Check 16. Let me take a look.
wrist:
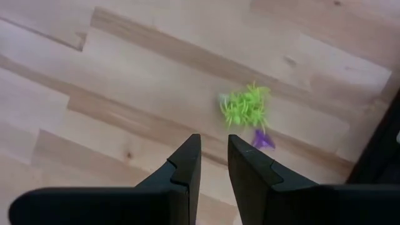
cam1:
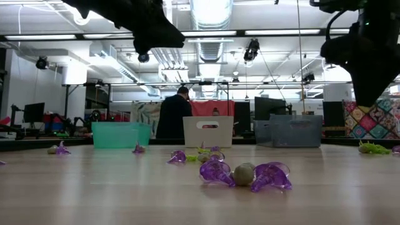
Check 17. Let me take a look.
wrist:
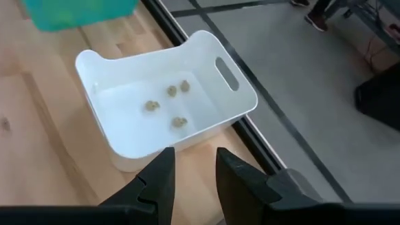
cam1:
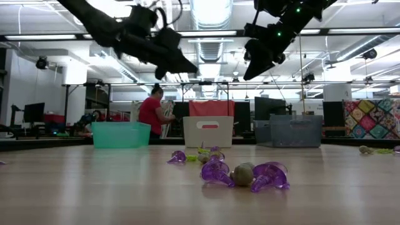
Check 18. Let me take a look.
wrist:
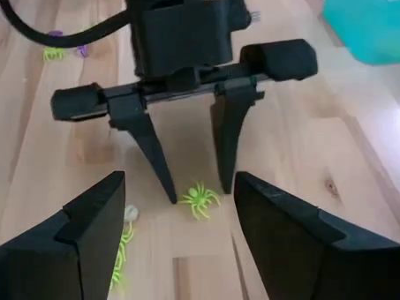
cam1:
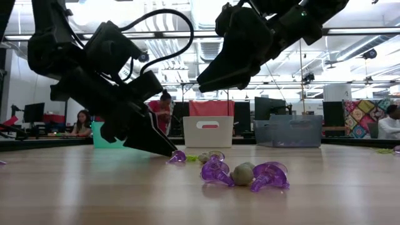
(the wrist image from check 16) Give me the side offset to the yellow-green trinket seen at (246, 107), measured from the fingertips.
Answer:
Around 1.2 inches to the right.
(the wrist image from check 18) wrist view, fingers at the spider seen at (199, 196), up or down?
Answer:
The answer is down.
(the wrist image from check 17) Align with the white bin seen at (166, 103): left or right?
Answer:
Going by the photo, left.
